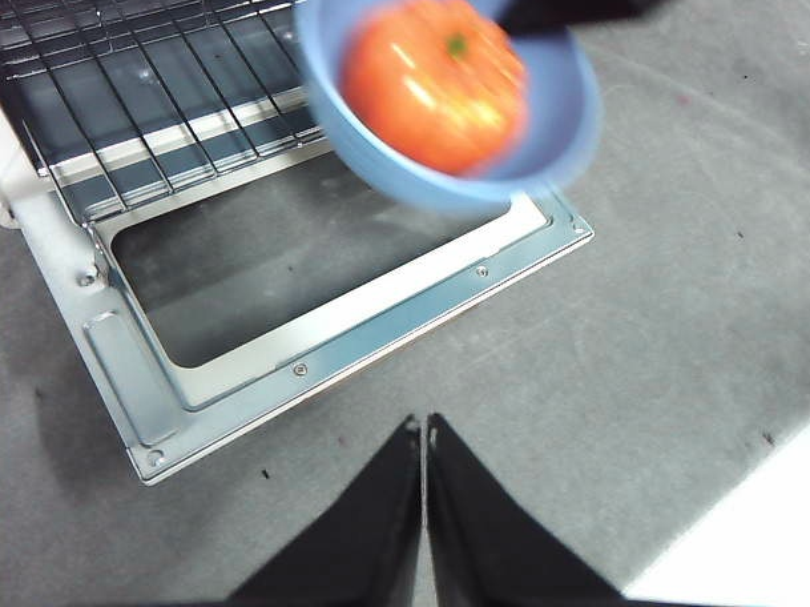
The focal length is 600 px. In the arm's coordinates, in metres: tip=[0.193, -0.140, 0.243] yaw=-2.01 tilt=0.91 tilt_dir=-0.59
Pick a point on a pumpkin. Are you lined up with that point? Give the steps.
Pumpkin: pixel (435, 80)
Spot straight below the gripper: (348, 565)
Error right in the picture ~ 0.015 m
Error up in the picture ~ 0.168 m
Picture right, in the arm's axes = (cos(yaw), sin(yaw)) = (cos(-2.01), sin(-2.01)) = (-0.425, -0.905)
Picture up, in the arm's axes = (-sin(yaw), cos(yaw)) = (0.905, -0.425)
Move = error right * picture right + error up * picture up = 0.015 * (-0.425, -0.905) + 0.168 * (0.905, -0.425) = (0.146, -0.085) m
Target = tip + move = (0.193, -0.140) + (0.146, -0.085) = (0.339, -0.225) m
Length of the move = sqrt(0.146**2 + (-0.085)**2) = 0.169 m
Lined up (within 0.02 m)? 0.169 >= 0.02, so no
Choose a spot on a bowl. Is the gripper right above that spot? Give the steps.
Bowl: pixel (548, 143)
Spot straight below the gripper: (348, 565)
Error right in the picture ~ 0.073 m
Error up in the picture ~ 0.165 m
Picture right, in the arm's axes = (cos(yaw), sin(yaw)) = (cos(-2.01), sin(-2.01)) = (-0.425, -0.905)
Picture up, in the arm's axes = (-sin(yaw), cos(yaw)) = (0.905, -0.425)
Move = error right * picture right + error up * picture up = 0.073 * (-0.425, -0.905) + 0.165 * (0.905, -0.425) = (0.118, -0.136) m
Target = tip + move = (0.193, -0.140) + (0.118, -0.136) = (0.311, -0.276) m
Length of the move = sqrt(0.118**2 + (-0.136)**2) = 0.180 m
Lined up (within 0.02 m)? 0.180 >= 0.02, so no
